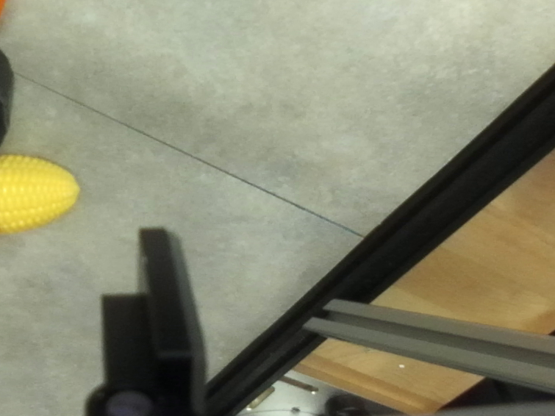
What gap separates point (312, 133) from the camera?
0.386 m

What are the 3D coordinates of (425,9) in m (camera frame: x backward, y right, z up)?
(-0.352, 0.059, 0.082)

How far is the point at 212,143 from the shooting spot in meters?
0.382

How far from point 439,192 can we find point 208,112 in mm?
120

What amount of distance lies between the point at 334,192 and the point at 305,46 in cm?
8.6

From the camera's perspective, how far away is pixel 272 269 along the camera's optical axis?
0.444 m

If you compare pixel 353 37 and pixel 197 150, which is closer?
pixel 353 37

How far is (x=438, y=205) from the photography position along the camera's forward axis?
40.6 cm

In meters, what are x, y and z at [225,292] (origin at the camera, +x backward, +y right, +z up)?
(-0.452, -0.030, -0.048)

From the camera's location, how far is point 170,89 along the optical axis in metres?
0.359

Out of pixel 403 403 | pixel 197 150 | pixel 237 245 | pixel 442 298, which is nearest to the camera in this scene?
pixel 197 150

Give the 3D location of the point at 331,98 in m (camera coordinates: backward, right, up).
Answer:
(-0.375, 0.023, 0.049)

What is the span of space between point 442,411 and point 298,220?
190mm

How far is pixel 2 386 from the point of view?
0.486 meters

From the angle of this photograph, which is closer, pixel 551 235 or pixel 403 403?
pixel 551 235

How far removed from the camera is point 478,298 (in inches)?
18.52

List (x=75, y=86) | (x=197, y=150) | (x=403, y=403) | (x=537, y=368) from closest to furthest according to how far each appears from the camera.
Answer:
(x=537, y=368), (x=75, y=86), (x=197, y=150), (x=403, y=403)

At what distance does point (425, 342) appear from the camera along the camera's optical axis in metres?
0.359

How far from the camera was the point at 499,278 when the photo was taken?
46.1cm

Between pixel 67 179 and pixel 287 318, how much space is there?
6.62 inches

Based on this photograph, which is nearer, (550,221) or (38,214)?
(38,214)

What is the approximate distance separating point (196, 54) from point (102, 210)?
100mm

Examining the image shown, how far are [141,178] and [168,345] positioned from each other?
0.936 ft
